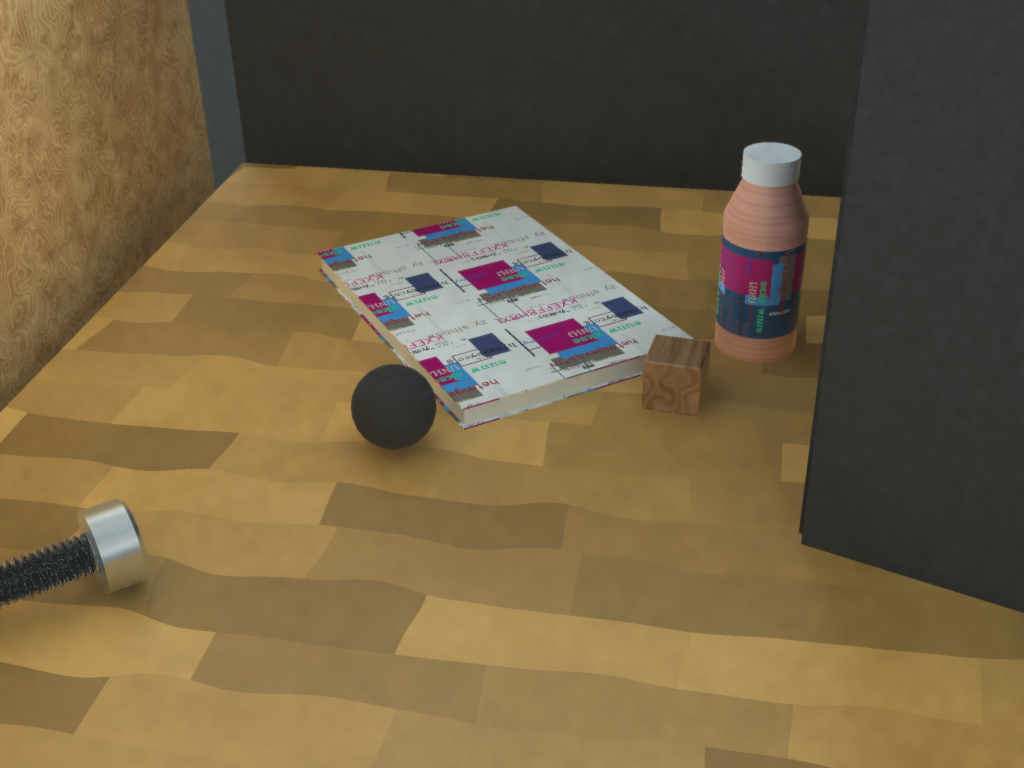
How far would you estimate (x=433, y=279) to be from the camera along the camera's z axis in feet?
2.551

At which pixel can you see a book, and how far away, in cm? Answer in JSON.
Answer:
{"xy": [496, 313], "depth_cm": 73.9}

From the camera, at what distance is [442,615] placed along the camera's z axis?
0.541m

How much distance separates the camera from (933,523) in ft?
1.763

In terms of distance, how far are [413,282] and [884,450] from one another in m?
0.336

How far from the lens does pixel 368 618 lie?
54.1 centimetres

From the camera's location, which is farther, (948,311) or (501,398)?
(501,398)

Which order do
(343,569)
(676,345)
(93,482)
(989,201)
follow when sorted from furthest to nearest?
(676,345), (93,482), (343,569), (989,201)

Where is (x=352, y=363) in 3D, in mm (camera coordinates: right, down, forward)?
(-90, -12, 720)

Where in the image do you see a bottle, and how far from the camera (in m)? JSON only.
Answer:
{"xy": [762, 257], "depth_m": 0.679}

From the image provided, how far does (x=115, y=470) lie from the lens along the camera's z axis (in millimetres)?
636

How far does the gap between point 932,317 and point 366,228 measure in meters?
0.468

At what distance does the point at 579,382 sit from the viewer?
2.252 ft

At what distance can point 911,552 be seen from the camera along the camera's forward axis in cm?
55.0

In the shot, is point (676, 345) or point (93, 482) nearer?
point (93, 482)

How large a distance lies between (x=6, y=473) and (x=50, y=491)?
0.102 feet

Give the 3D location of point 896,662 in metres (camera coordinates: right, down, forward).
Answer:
(0.154, 0.112, 0.513)

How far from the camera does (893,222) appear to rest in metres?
0.483

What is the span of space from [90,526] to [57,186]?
1.043 ft
